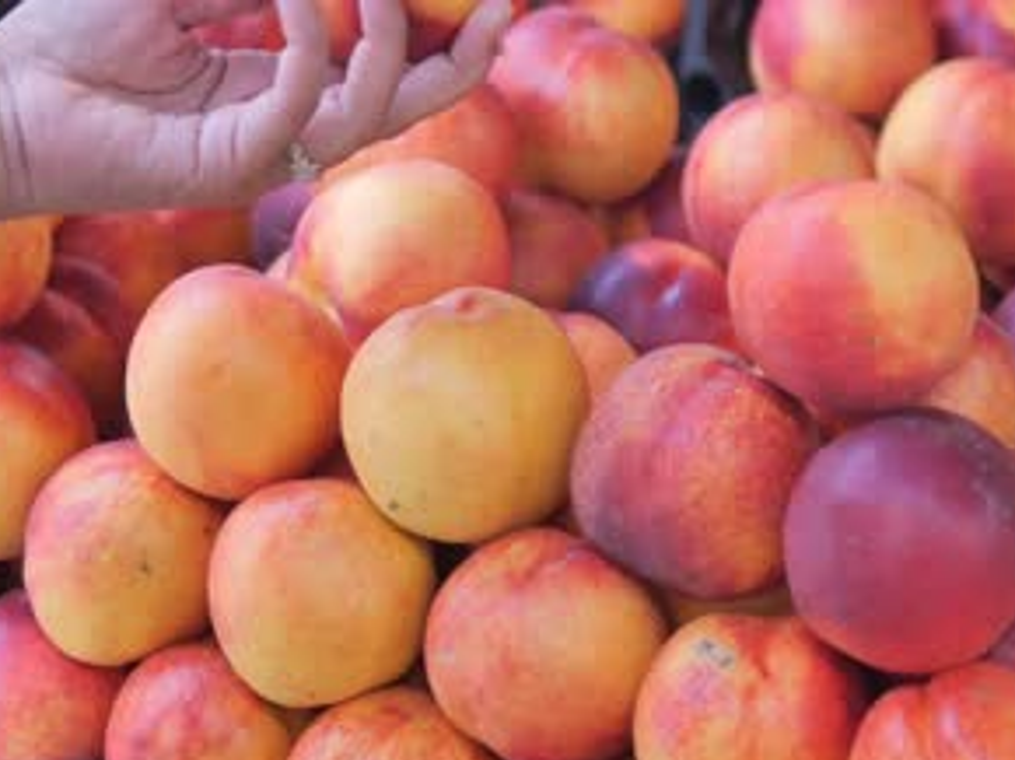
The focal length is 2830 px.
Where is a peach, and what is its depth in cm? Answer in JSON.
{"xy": [904, 548], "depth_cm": 73.1}
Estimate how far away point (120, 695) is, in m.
0.86
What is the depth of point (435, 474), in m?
0.80
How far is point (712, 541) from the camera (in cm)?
76.7
